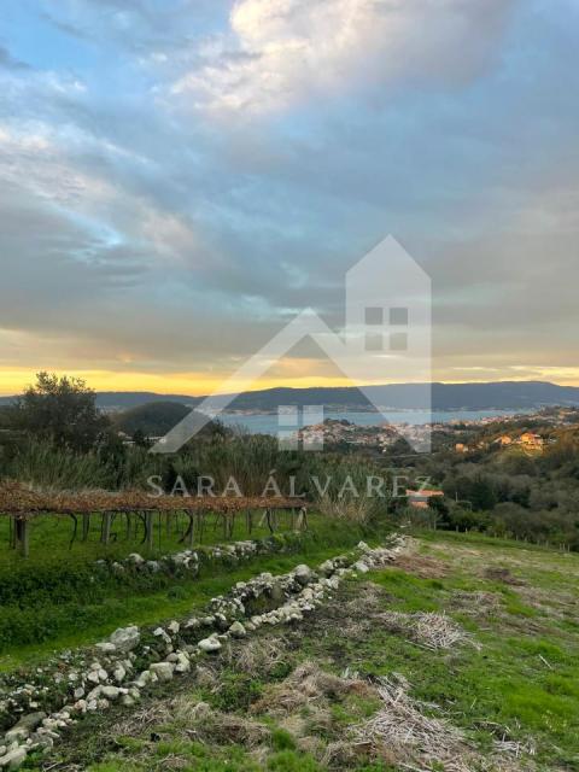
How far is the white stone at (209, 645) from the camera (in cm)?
570.7
